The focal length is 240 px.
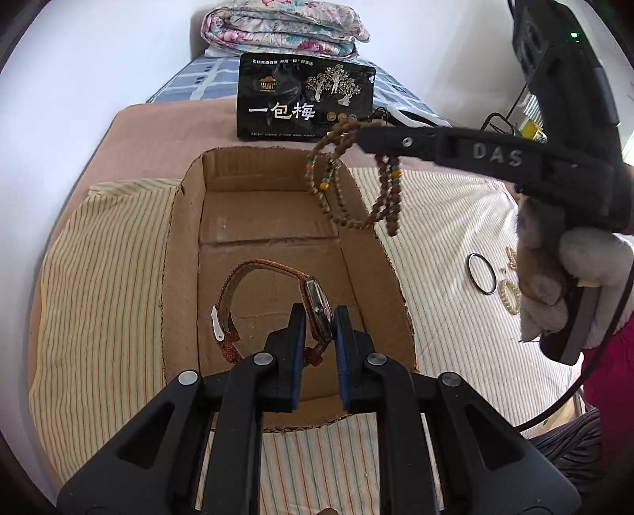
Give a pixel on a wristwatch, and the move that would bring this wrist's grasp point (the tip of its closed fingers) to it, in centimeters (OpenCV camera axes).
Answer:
(314, 307), offset (-0.1, -0.8, -1.8)

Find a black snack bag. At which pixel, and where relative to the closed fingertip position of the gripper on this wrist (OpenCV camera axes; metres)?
[305,103], offset (-0.020, -0.278, 0.223)

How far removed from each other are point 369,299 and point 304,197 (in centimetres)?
15.3

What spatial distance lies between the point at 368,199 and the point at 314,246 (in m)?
0.122

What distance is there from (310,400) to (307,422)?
58 millimetres

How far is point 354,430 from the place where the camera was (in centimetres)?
17.1

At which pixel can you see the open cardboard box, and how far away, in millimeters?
(180, 253), 185 millimeters

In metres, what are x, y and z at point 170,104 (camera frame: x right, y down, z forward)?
(-0.324, -0.321, 0.396)

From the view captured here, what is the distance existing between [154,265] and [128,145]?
0.912 feet

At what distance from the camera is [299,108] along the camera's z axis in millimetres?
355

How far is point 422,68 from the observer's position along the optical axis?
130.6 centimetres

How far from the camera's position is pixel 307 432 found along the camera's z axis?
0.165 meters

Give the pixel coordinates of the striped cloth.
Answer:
(99, 277)

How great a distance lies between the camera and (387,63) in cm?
128.2

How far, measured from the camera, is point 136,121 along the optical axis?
1.119 feet

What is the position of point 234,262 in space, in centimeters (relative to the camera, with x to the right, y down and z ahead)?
(-8.2, 1.2, 23.3)

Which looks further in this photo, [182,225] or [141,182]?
[141,182]

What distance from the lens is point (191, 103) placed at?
413mm

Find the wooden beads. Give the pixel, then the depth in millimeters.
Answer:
[349,190], 258 millimeters

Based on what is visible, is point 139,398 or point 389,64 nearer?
point 139,398

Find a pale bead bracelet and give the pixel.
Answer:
(511, 295)

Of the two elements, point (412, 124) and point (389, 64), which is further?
point (389, 64)

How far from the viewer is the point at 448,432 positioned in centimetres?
4.6
